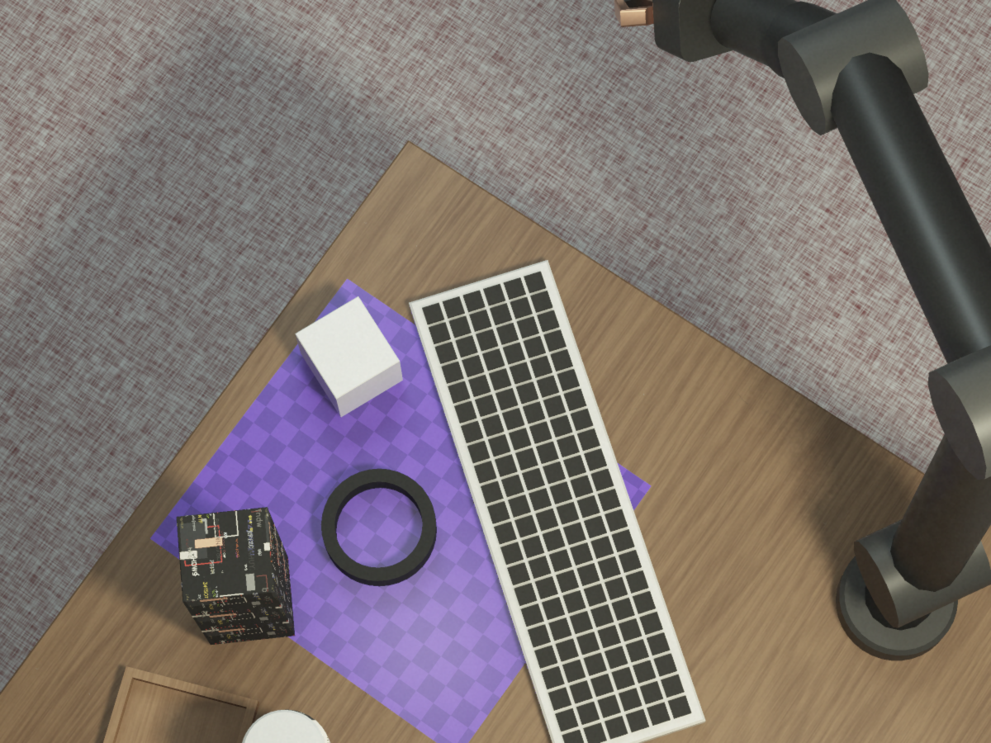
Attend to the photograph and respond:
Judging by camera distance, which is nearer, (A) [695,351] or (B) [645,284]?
(A) [695,351]

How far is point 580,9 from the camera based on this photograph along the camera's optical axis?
3.170m

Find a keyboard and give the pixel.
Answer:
(555, 511)

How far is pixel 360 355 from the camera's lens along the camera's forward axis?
2345 millimetres

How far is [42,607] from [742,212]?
90.5 cm

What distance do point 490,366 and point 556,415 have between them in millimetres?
73

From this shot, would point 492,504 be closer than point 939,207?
No

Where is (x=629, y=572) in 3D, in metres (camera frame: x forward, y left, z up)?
(2.341, -0.116, -0.174)

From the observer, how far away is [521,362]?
7.852 feet

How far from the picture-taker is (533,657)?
232.2 cm

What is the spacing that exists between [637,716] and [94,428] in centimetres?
95.9

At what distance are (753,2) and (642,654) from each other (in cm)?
59.1

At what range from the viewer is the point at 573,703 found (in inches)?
90.97

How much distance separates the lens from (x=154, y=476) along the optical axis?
9.920 ft

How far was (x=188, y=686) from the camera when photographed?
231.7cm

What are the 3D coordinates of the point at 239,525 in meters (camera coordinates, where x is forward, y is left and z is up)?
(2.166, 0.204, -0.123)

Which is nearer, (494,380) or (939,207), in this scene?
(939,207)

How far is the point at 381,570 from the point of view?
2.333 meters
